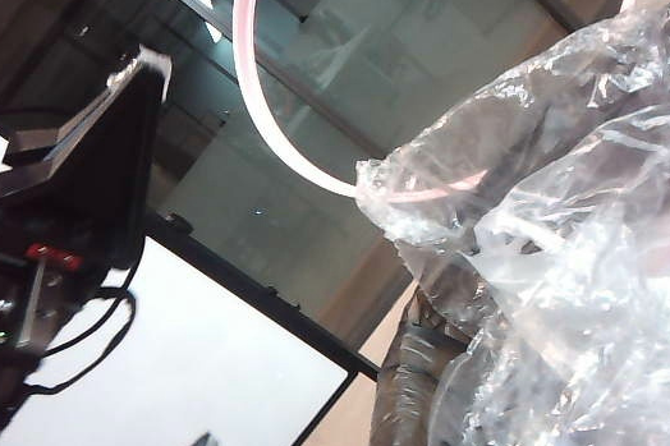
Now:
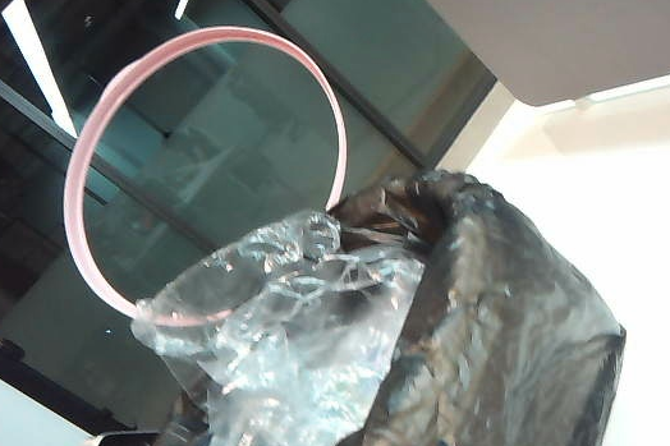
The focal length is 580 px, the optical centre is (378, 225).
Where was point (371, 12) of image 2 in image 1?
out of view
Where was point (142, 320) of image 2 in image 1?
[367, 192]
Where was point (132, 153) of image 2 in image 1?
[273, 36]
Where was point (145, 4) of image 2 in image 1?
out of view
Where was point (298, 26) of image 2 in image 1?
out of view
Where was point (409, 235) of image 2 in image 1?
out of view
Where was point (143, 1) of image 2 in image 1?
out of view
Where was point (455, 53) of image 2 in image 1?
out of view
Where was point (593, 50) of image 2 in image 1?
out of view
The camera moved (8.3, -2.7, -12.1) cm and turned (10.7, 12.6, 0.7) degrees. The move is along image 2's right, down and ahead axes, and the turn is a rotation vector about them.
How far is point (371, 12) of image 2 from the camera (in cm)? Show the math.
In image 1: out of view, so can't triangulate
Depth ≈ 307.8 cm
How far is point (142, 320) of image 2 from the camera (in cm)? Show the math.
In image 1: (367, 192)
Lens distortion: small
With the camera's turn undone = (367, 192) rotated by (-10.7, -12.6, -0.7) degrees = (236, 303)
Shift in x = 236 − 142 = 94 px
Pixels from centre = 236 − 378 = -142 px
Depth = (focal length × move right − pixels from centre × move ahead) ÷ shift = (580 × 8.3 − (-142) × (-12.1)) ÷ 94 = (4814 − 1718.2) ÷ 94 = 3095.8 ÷ 94 = 32.9 cm
